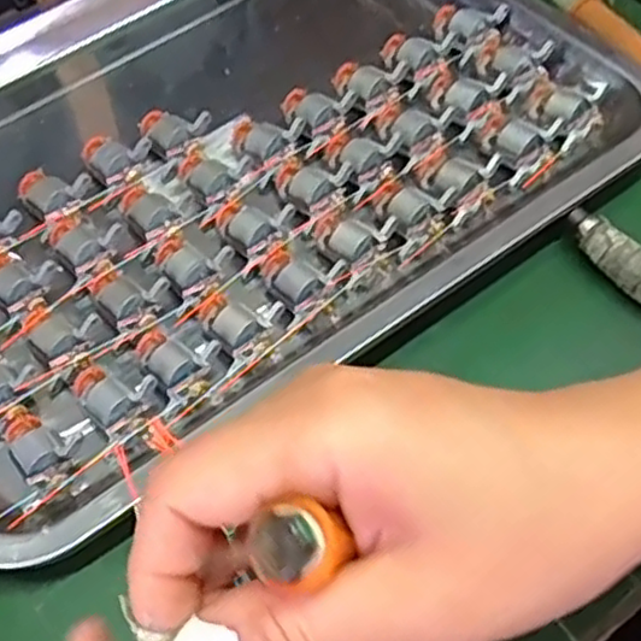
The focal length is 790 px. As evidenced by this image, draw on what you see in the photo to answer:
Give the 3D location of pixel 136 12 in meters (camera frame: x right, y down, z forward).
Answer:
(-0.110, -0.183, 0.475)

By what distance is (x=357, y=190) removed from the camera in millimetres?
351

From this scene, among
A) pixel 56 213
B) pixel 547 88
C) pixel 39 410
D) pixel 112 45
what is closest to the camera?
pixel 39 410

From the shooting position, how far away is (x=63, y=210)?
1.098ft

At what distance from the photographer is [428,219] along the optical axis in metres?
0.332

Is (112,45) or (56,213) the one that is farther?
(112,45)

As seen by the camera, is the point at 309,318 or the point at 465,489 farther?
the point at 309,318

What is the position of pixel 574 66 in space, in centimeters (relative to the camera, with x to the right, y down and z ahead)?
(11.8, -11.8, 39.4)

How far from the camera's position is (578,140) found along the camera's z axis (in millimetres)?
368

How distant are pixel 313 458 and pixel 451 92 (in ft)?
0.867

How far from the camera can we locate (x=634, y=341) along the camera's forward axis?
0.330 metres

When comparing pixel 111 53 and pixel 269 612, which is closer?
pixel 269 612

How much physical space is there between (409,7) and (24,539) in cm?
33.1

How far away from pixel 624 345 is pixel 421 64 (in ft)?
0.518

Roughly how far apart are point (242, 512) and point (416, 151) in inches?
9.36

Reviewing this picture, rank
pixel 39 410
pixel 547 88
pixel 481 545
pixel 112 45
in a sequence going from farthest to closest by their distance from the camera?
pixel 112 45 > pixel 547 88 > pixel 39 410 > pixel 481 545

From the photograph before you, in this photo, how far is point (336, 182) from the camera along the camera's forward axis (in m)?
0.343

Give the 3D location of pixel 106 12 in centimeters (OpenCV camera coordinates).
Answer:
(-12.7, -18.1, 47.0)

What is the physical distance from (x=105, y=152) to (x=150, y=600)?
0.782 feet

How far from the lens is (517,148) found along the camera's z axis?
355mm

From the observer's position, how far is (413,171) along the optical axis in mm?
358

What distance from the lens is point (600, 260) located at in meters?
0.330

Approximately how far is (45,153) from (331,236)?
9.71 inches
